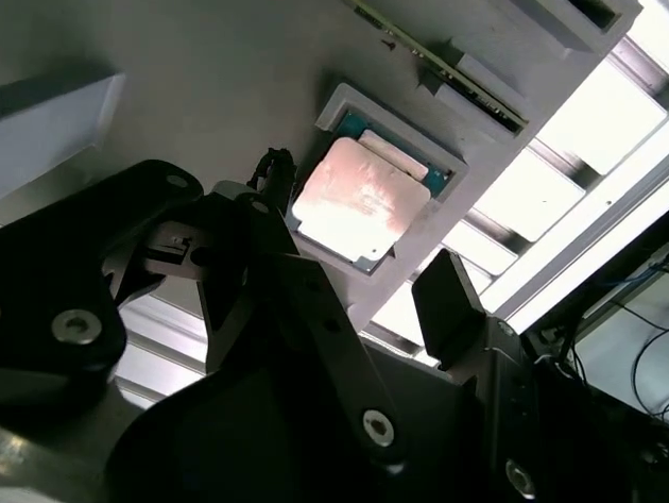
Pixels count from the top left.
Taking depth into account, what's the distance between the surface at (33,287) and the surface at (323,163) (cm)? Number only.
10.4

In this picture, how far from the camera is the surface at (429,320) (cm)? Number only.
13.9

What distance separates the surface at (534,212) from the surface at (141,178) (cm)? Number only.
15.9

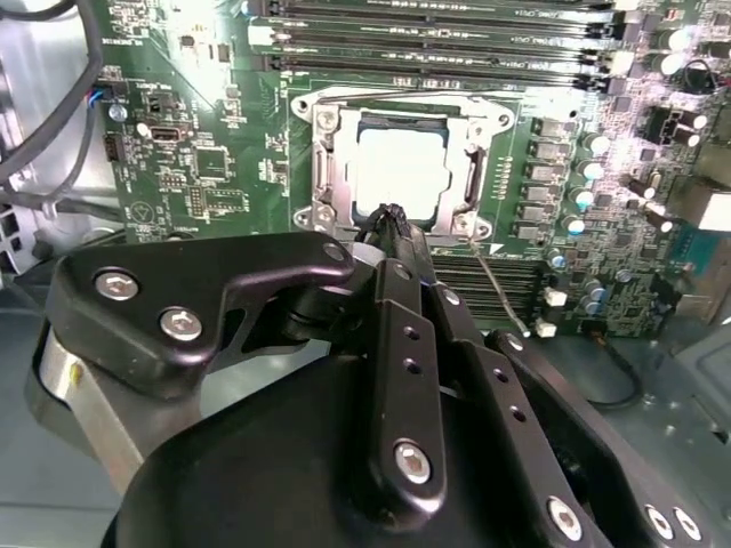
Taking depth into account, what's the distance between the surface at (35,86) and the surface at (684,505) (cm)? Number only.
30.0

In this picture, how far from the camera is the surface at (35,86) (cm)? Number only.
22.4

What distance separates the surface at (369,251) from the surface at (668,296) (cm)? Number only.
18.9

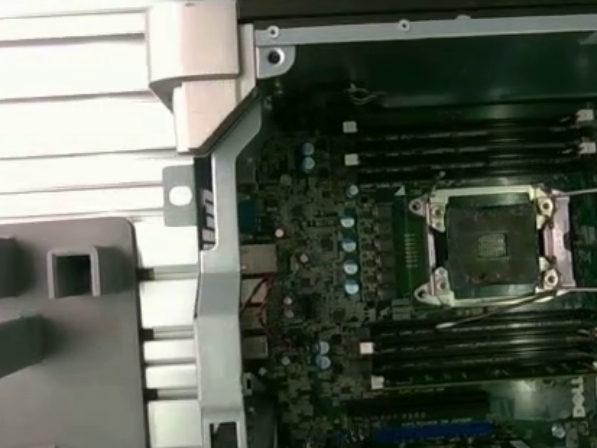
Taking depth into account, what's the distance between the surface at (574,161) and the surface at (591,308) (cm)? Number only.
9.5

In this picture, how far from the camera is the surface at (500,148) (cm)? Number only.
36.6

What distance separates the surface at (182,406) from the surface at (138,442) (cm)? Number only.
3.6

